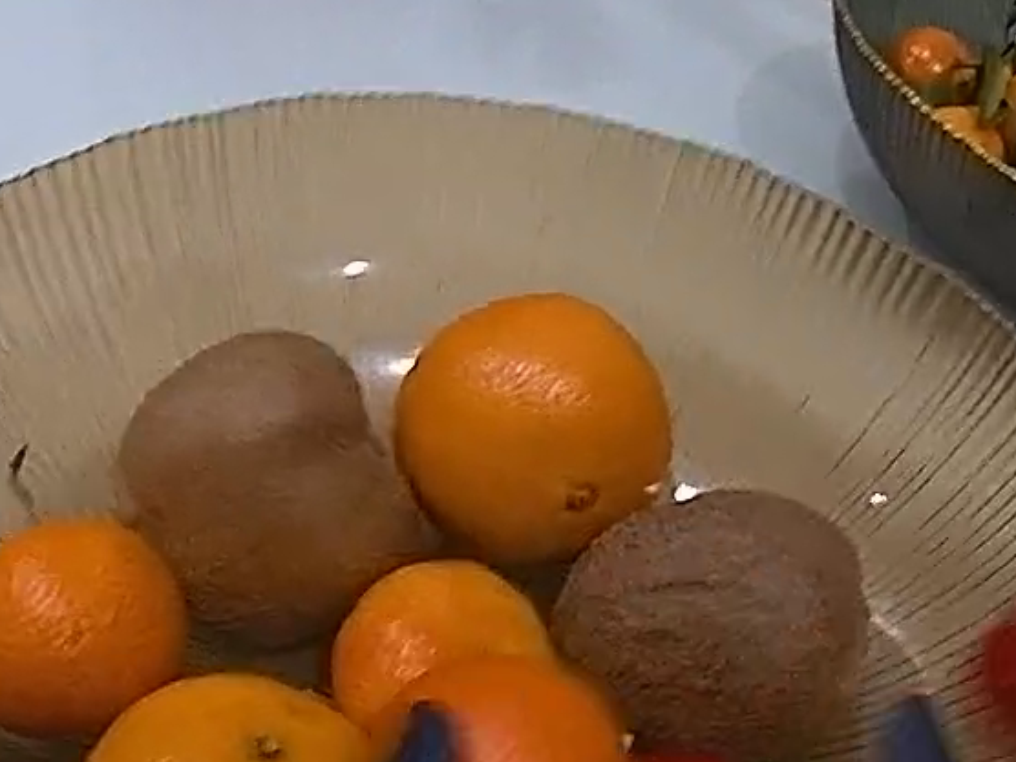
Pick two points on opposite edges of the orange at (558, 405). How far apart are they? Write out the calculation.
Real size ≈ 5.4 cm
Edges: (421, 502), (641, 347)
Apparent size = √((641 − 421)² + (502 − 347)²) = 269 px
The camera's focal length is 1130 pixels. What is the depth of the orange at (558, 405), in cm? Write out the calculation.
Depth = focal length × real size / apparent size = 1130 × 5.4 / 269 = 22.7 cm
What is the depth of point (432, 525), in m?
0.229
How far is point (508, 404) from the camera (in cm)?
21.8
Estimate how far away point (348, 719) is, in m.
0.179
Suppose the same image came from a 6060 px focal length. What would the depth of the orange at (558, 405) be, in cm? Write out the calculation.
Depth = focal length × real size / apparent size = 6060 × 5.4 / 269 = 121.7 cm
